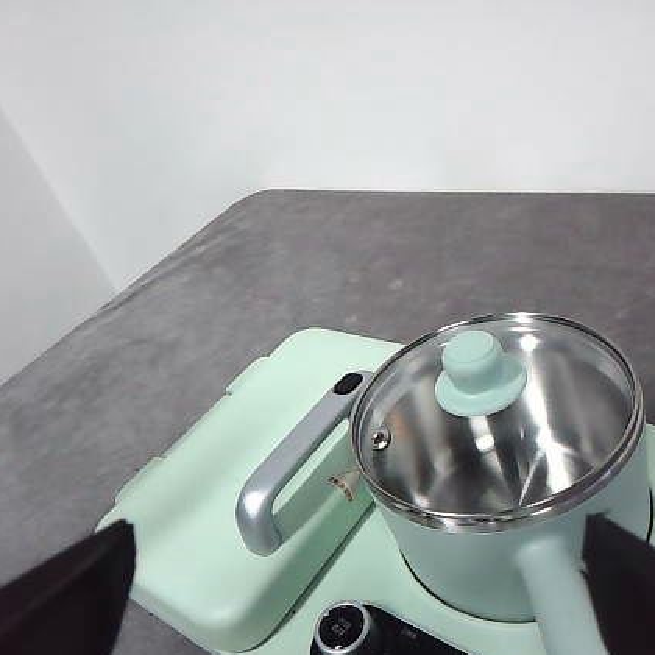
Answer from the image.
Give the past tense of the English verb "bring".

The past tense of "bring" is "brought".

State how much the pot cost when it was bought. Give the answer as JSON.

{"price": null, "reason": "The photo can't show what the pot cost."}

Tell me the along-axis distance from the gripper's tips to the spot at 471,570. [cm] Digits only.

19.4

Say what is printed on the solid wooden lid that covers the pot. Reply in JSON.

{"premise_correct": false, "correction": "The pot's lid is not solid wood; it is see-through with a metal rim."}

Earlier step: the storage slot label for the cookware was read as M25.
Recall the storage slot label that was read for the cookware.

M25

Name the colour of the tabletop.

Dark grey

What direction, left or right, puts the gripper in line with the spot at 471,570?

right

